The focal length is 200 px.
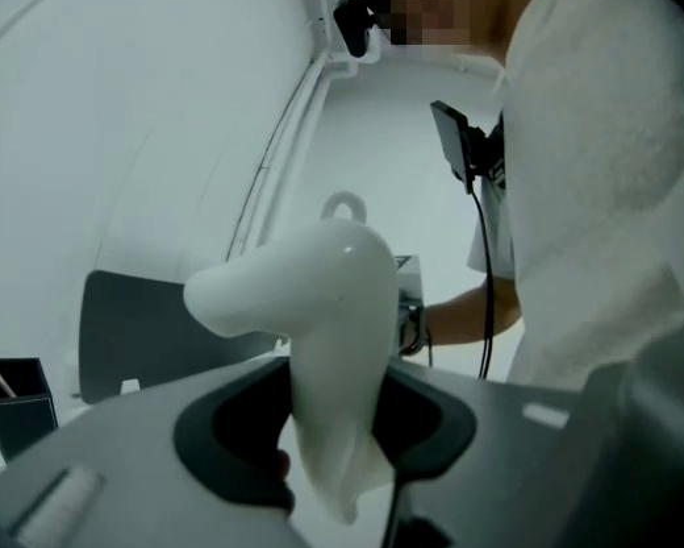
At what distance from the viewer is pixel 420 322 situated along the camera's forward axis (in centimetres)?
20.9

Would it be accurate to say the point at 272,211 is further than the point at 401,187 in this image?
No

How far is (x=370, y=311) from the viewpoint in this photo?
0.267ft

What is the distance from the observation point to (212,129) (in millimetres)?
501

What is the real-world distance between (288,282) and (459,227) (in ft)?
4.141

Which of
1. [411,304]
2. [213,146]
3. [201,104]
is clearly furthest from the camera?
[213,146]

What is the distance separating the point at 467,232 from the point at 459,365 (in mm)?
746

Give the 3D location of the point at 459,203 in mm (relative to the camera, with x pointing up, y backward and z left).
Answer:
(413, -1092, -724)

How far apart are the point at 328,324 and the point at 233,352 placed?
1.892 feet

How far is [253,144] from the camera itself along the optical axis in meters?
0.734

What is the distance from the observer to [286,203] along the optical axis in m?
1.021

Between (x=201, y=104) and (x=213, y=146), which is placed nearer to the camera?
(x=201, y=104)

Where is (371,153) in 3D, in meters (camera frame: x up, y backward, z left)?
(0.794, -1.185, -0.213)

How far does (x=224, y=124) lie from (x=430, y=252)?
1.145m

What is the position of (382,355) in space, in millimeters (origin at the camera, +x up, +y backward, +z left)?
(-36, -86, -18)

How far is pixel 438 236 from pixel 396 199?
12.69 inches

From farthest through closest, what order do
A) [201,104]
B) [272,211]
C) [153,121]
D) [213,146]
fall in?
[272,211], [213,146], [201,104], [153,121]

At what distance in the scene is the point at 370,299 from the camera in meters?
0.081

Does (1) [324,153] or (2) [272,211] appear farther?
(1) [324,153]

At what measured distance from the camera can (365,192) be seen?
1139 millimetres

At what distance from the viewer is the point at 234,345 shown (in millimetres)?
514

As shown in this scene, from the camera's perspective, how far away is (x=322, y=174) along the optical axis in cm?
117.6

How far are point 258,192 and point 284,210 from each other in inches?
9.11
